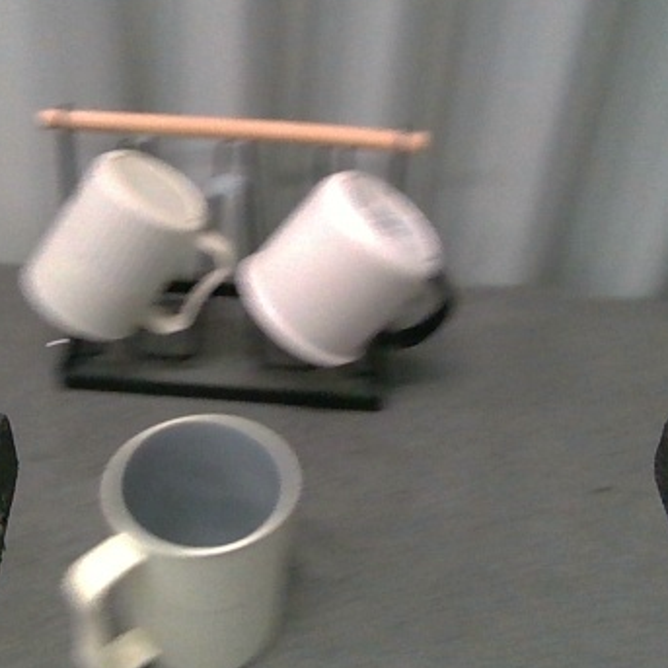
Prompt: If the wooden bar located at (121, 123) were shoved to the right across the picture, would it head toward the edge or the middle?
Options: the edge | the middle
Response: the middle

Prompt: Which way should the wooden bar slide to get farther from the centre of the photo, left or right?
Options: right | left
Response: left

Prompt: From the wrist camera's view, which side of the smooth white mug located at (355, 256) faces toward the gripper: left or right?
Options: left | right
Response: left

